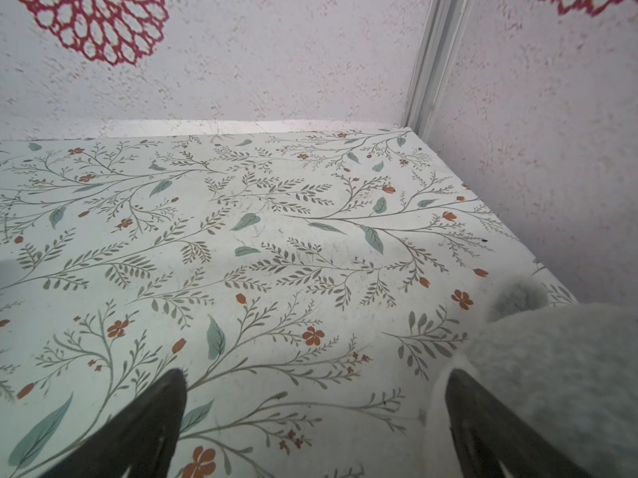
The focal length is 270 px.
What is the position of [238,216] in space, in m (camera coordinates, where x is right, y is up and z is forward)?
(-0.085, 0.023, 0.282)

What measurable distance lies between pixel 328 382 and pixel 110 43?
0.47 m

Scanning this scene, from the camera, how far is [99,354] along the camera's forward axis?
17.7 centimetres

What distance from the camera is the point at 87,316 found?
0.639 feet

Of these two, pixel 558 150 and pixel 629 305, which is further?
pixel 558 150

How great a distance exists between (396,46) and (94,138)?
1.552 feet

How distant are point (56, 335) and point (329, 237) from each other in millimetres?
220

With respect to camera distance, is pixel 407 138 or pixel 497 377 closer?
pixel 497 377

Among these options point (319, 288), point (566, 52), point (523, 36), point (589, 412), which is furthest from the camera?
point (523, 36)

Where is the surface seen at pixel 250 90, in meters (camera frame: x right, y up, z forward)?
(-0.108, 0.221, 0.419)

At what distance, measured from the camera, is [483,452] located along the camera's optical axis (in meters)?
0.08

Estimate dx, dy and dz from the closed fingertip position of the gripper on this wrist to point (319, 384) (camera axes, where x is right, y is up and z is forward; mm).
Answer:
(0, -39, 78)

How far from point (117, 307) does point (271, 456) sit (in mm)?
151

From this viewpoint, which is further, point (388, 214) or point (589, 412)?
point (388, 214)

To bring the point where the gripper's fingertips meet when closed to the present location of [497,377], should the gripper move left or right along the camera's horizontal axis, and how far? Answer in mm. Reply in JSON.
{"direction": "right", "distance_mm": 72}

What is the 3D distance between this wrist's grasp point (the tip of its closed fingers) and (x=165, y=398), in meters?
0.05

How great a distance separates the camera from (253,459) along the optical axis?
146 mm

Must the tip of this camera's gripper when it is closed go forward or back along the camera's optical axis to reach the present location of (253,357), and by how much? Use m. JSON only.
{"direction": "forward", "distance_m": 0.087}

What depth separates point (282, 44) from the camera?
388 mm

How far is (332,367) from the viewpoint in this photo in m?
0.18

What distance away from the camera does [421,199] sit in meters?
0.32

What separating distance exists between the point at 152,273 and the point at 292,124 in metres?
0.33

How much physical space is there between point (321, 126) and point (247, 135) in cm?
13.3

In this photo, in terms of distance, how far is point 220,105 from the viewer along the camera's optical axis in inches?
16.68

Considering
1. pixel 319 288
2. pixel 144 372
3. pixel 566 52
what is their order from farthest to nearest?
pixel 566 52, pixel 319 288, pixel 144 372

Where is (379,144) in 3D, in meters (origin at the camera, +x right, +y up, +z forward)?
(0.094, 0.138, 0.416)

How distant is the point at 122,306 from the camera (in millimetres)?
202
